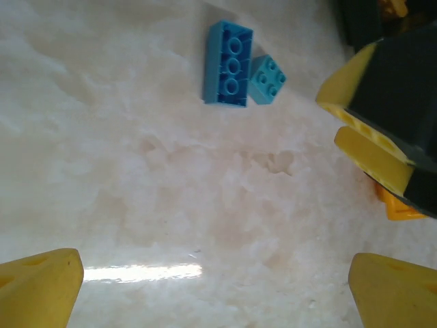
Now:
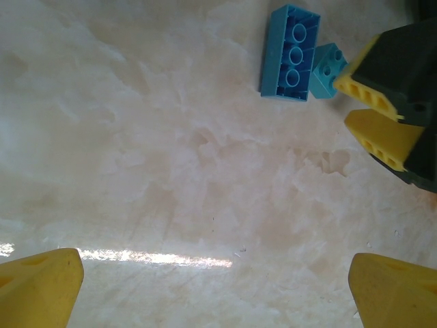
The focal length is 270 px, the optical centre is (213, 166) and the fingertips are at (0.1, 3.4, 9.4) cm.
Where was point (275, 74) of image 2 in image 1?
[214, 82]
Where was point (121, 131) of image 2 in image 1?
[66, 141]
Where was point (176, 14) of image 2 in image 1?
[117, 27]
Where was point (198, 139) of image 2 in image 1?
[145, 145]
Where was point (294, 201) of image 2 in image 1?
[244, 201]
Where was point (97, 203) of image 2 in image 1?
[44, 213]
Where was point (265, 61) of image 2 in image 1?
[207, 72]
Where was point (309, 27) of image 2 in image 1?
[244, 41]
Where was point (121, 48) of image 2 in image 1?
[62, 60]
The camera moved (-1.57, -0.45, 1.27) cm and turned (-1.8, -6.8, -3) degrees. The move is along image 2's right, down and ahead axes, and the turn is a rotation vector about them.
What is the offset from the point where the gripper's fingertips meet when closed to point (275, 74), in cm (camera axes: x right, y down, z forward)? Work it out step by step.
In image 1: (214, 82)
Lens distortion: small
Without the rotation = (214, 82) rotated by (1.8, 6.8, 3) degrees = (251, 73)
Disparity in x = 251 − 275 = -24 px
Pixels from centre = 251 − 213 = 38 px
Depth = (focal length × move right − pixels from centre × move ahead) ÷ disparity = (270 × (-1.57) − 38 × 1.27) ÷ (-24) = (-423.9 − 48.26) ÷ (-24) = -472.16 ÷ (-24) = 19.7 cm
Right of the camera = (x − centre x) × depth ÷ focal length = (275 − 213) × 19.7 ÷ 270 = 4.5 cm
Down from the camera = (y − centre y) × depth ÷ focal length = (74 − 166) × 19.7 ÷ 270 = -6.7 cm
Offset = (right, down, depth) − fingertips = (4.5, -6.7, 19.7) − (0.1, 3.4, 9.4) = (4.4, -10.1, 10.3) cm
Between the fingers? no
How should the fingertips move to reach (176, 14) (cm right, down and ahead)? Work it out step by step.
In image 1: (117, 27)
Lens distortion: small, but the point shifts too little to triangulate reliably
Estimated depth ≈ 18.0 cm
Right of the camera ≈ -2.5 cm
Down from the camera ≈ -10.3 cm
Offset = (right, down, depth) − fingertips = (-2.5, -10.3, 18.0) − (0.1, 3.4, 9.4) = (-2.6, -13.7, 8.6) cm
Between the fingers? no
